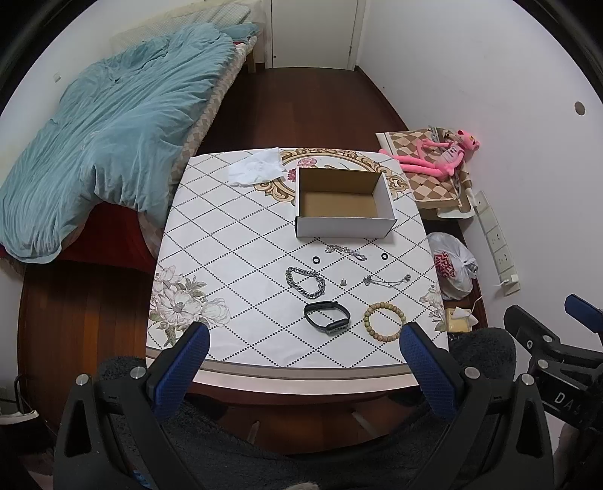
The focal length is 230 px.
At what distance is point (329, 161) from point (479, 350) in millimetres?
535

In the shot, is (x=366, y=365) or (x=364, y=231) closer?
(x=366, y=365)

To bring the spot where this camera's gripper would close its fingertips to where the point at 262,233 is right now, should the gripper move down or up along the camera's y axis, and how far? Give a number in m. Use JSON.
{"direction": "up", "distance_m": 0.079}

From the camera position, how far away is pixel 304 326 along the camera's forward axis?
0.367 m

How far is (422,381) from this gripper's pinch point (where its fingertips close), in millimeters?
75

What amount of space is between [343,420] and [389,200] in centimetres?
71.6

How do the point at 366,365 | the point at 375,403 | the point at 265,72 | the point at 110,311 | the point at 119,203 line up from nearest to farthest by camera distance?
the point at 366,365 < the point at 119,203 < the point at 375,403 < the point at 110,311 < the point at 265,72

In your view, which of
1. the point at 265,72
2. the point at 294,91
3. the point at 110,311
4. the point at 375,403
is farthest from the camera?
the point at 265,72

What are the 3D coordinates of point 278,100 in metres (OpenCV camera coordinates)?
(-0.185, -1.148, 1.427)

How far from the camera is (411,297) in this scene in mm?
395

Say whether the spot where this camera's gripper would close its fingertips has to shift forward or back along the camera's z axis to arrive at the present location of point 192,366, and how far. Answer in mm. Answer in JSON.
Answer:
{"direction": "back", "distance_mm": 44}

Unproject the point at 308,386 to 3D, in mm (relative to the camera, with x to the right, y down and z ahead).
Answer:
(8, 207, 325)

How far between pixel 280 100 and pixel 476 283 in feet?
5.604

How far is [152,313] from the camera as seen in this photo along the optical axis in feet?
1.167

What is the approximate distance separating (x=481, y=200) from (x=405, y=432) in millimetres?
910

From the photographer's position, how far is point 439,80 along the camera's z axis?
30.76 inches

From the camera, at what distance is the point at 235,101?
1416 mm

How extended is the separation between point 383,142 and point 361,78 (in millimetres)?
1474

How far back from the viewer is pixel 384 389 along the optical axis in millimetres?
324

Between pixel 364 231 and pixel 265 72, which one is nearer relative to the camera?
pixel 364 231

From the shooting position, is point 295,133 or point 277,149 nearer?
point 277,149

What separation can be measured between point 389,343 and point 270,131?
131.0cm

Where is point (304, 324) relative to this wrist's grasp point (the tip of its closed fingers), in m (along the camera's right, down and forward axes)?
(0.002, 0.078, 0.238)

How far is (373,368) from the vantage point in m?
0.339

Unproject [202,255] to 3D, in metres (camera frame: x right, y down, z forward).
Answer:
(-0.190, -0.001, 0.411)

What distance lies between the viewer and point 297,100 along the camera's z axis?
144.1 cm

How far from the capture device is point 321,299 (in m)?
0.388
